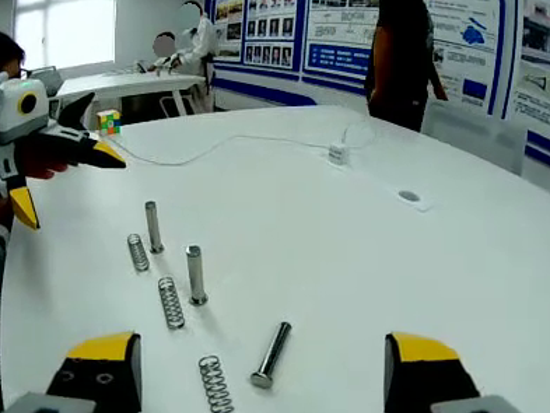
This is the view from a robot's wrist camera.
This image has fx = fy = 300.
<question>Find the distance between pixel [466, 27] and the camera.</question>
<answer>1.42 metres</answer>
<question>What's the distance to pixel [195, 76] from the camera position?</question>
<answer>2.22 metres</answer>
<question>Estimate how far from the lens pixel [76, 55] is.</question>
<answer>3.06 metres</answer>
